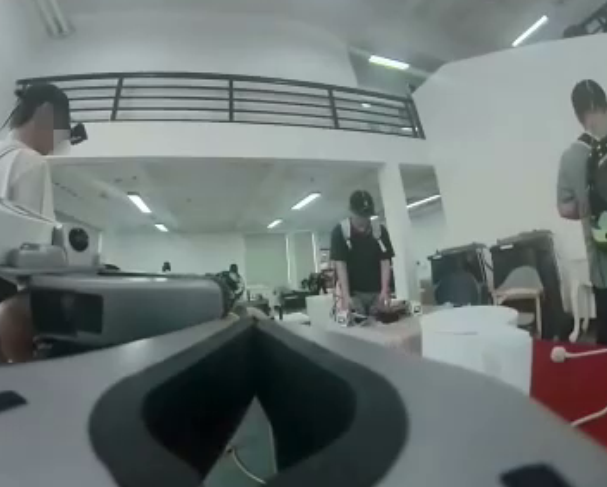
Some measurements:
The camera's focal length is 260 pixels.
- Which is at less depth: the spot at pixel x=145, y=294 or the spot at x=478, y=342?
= spot at pixel x=145, y=294
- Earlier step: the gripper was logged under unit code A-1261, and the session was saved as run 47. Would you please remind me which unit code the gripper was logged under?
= The gripper was logged under unit code A-1261.
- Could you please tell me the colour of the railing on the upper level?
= Black
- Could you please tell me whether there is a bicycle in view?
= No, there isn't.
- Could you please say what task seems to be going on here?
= People seem to be working with robotic grippers or similar equipment in a large indoor room.
